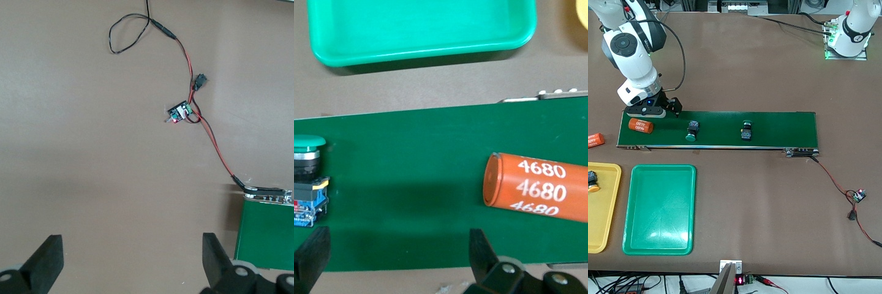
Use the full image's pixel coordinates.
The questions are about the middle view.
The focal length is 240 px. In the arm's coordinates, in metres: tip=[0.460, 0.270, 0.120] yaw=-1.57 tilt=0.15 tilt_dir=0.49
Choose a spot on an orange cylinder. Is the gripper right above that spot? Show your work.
Orange cylinder: pixel (545, 187)
Going straight down, the gripper lands at: (409, 212)
Offset right in the picture ≈ 0.108 m
Offset up in the picture ≈ 0.029 m
Picture right, in the arm's axes = (cos(yaw), sin(yaw)) = (cos(-1.57), sin(-1.57)) = (0.001, -1.000)
Picture up, in the arm's axes = (-sin(yaw), cos(yaw)) = (1.000, 0.001)
Move = offset right * picture right + offset up * picture up = 0.108 * (0.001, -1.000) + 0.029 * (1.000, 0.001) = (0.029, -0.108) m
New position = tip + move = (0.460, 0.270) + (0.029, -0.108) = (0.489, 0.162) m
Length of the move = sqrt(0.029^2 + (-0.108)^2) = 0.112 m
Lined up (within 0.02 m)? 0.112 >= 0.02, so no
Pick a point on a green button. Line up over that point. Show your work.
Green button: pixel (302, 180)
Going straight down, the gripper lands at: (409, 212)
Offset right in the picture ≈ -0.091 m
Offset up in the picture ≈ 0.034 m
Picture right, in the arm's axes = (cos(yaw), sin(yaw)) = (cos(-1.57), sin(-1.57)) = (0.001, -1.000)
Picture up, in the arm's axes = (-sin(yaw), cos(yaw)) = (1.000, 0.001)
Move = offset right * picture right + offset up * picture up = -0.091 * (0.001, -1.000) + 0.034 * (1.000, 0.001) = (0.034, 0.091) m
New position = tip + move = (0.460, 0.270) + (0.034, 0.091) = (0.494, 0.361) m
Length of the move = sqrt(0.034^2 + 0.091^2) = 0.097 m
Lined up before moving (within 0.02 m)? 0.097 >= 0.02, so no
